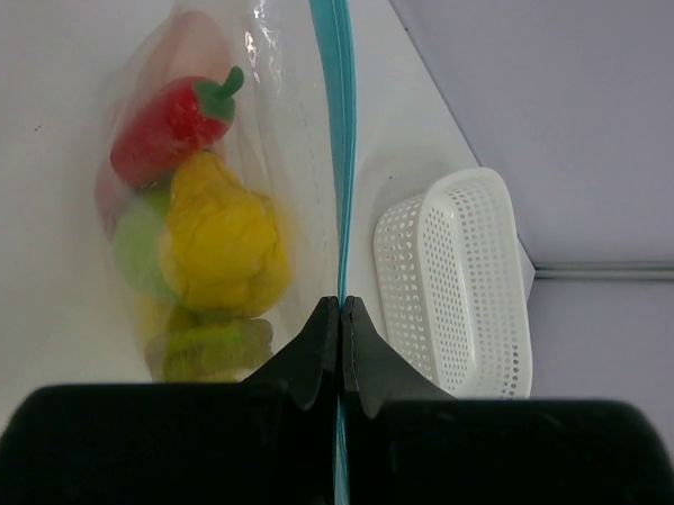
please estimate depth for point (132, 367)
0.326m
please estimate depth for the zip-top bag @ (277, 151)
0.436m
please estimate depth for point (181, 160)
0.241m
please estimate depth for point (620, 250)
0.778m
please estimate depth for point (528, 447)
0.031m
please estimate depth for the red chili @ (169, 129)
0.240m
